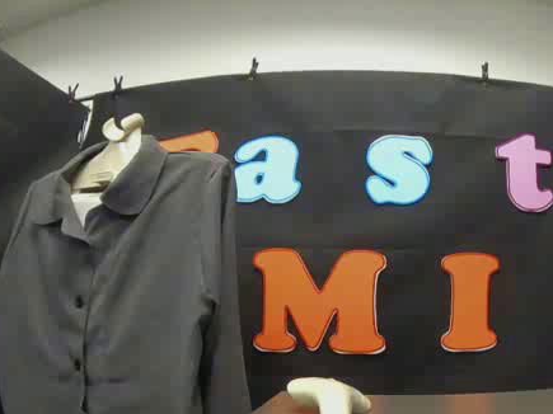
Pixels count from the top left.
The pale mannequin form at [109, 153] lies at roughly 27.6 in from the camera.
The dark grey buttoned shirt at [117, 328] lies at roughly 21.3 in from the camera.
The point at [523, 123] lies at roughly 46.9 in from the camera.
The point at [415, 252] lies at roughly 44.1 in from the camera.
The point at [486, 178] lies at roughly 45.3 in from the camera.
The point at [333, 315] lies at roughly 43.5 in from the camera.
